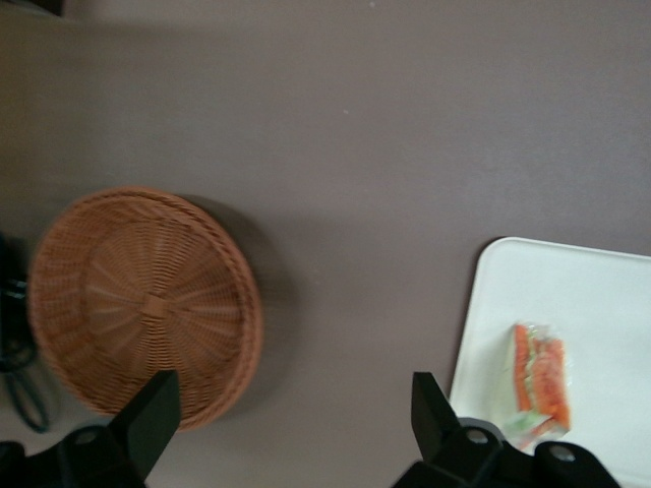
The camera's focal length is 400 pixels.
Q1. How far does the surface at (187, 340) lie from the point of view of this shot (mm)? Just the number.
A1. 492

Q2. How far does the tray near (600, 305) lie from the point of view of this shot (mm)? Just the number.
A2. 424

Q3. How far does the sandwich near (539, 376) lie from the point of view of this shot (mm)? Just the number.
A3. 382

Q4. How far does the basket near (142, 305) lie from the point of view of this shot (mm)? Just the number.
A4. 489

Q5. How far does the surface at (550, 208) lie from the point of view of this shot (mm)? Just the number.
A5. 418

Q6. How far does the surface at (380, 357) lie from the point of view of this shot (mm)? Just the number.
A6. 471

